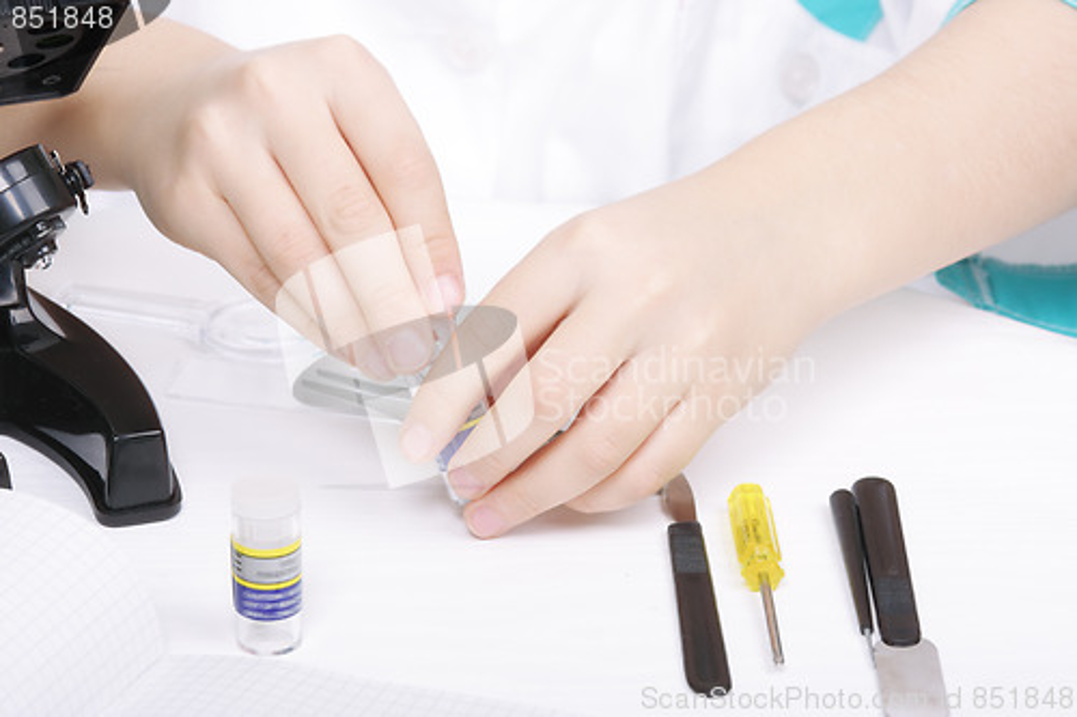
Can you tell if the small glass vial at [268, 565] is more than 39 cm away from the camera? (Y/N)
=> Y
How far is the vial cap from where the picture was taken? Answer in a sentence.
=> The distance between the lens and the vial cap is 56.3 cm.
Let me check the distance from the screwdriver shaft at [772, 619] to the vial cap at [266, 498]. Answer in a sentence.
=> The distance of the screwdriver shaft at [772, 619] from the vial cap at [266, 498] is about 16.3 cm.
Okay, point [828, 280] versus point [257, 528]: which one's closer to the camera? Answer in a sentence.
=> Between point [828, 280] and point [257, 528], the one more in the foreground is point [257, 528].
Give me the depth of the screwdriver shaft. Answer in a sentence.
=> The distance between the lens and the screwdriver shaft is 57.6 cm.
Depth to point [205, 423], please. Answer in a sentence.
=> Relative to the camera, point [205, 423] sits at a depth of 68.1 cm.
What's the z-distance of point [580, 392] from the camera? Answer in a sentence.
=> The estimated depth of point [580, 392] from the camera is 62.3 cm.
